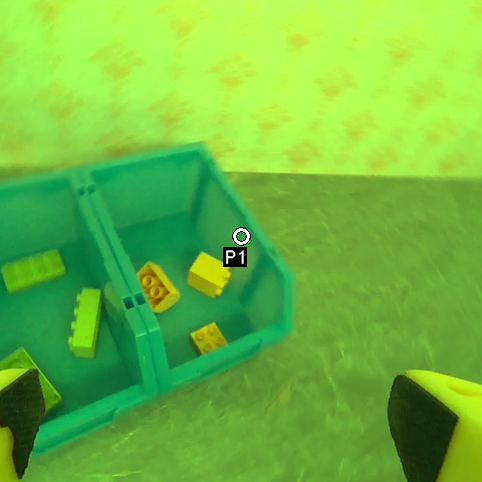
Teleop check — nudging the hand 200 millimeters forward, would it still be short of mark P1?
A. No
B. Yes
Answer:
B
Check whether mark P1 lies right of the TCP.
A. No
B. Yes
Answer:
B
